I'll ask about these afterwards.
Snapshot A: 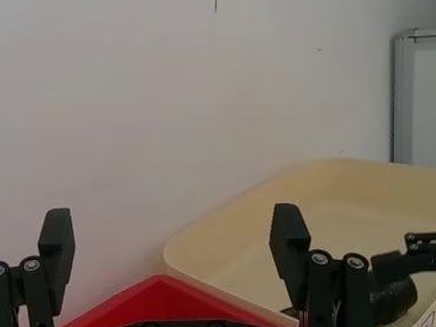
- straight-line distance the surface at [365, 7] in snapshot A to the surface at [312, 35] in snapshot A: 154 millimetres
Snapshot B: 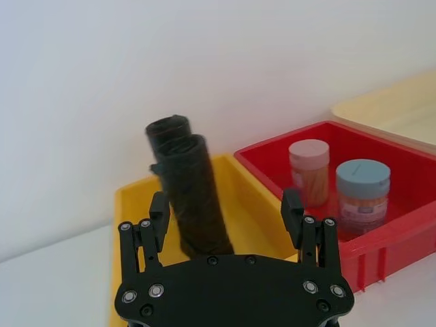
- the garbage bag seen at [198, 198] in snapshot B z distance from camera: 226 millimetres
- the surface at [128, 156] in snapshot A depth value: 447 millimetres
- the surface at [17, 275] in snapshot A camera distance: 147 millimetres
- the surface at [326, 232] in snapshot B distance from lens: 144 millimetres
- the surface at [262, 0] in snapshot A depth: 559 millimetres
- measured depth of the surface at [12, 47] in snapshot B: 296 millimetres
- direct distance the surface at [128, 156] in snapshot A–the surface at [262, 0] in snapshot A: 255 millimetres
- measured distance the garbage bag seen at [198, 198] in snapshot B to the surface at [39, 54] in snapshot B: 259 millimetres
